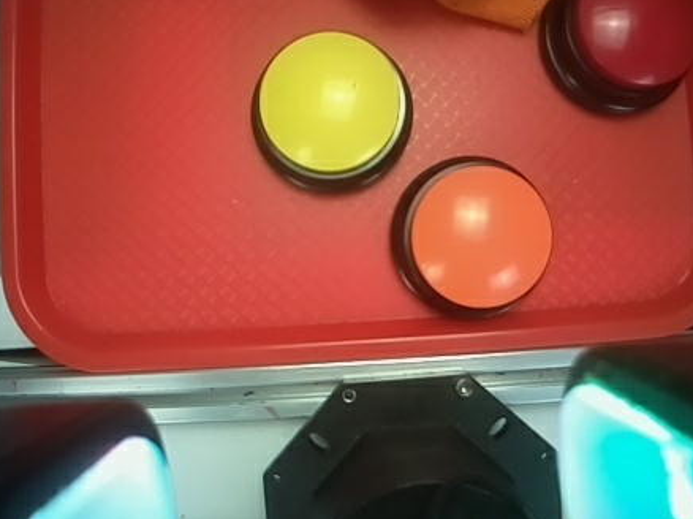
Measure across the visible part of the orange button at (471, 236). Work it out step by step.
Actual size ≈ 7.7 cm
Opposite edges: (417, 182), (528, 293)
Size in pixels = sqrt((528 - 417)^2 + (293 - 182)^2) = 157 px
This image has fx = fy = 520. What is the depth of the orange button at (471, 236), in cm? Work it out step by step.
Depth = focal length * actual size / size in pixels = 520 * 7.7 / 157 = 25.5 cm
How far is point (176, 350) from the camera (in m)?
0.271
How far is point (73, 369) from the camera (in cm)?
28.2
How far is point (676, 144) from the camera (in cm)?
28.6
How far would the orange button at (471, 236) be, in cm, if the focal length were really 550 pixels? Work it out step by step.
Depth = focal length * actual size / size in pixels = 550 * 7.7 / 157 = 27.0 cm
